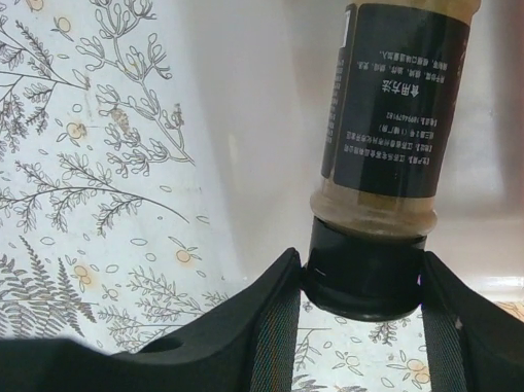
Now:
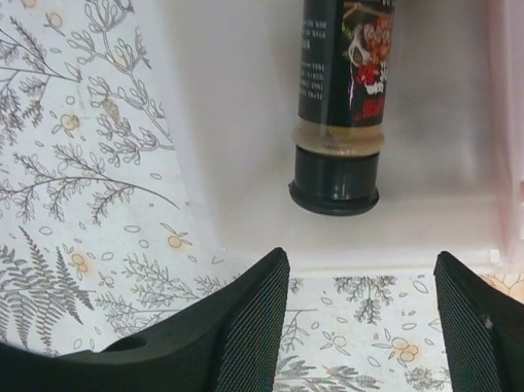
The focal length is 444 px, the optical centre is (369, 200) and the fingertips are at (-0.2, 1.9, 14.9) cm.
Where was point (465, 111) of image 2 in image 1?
[496, 133]
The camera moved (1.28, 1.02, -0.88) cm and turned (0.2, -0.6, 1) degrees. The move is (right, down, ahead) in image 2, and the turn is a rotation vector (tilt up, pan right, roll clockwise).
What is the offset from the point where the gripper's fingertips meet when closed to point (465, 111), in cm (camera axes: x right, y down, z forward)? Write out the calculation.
In image 1: (496, 133)
Lens distortion: small
With the camera's turn undone = (496, 133) rotated by (-0.2, 0.6, -1) degrees = (500, 132)
Disparity in x = 500 − 465 = 35 px
Pixels from centre = 500 − 369 = 131 px
Depth = (focal length × move right − pixels from centre × move ahead) ÷ disparity = (444 × 1.28 − 131 × (-0.88)) ÷ 35 = (568.32 − (-115.28)) ÷ 35 = 683.6 ÷ 35 = 19.5 cm
Right of the camera = (x − centre x) × depth ÷ focal length = (465 − 369) × 19.5 ÷ 444 = 4.2 cm
Down from the camera = (y − centre y) × depth ÷ focal length = (111 − 200) × 19.5 ÷ 444 = -3.9 cm
Offset = (right, down, depth) − fingertips = (4.2, -3.9, 19.5) − (-0.2, 1.9, 14.9) = (4.4, -5.8, 4.6) cm
Between the fingers? no
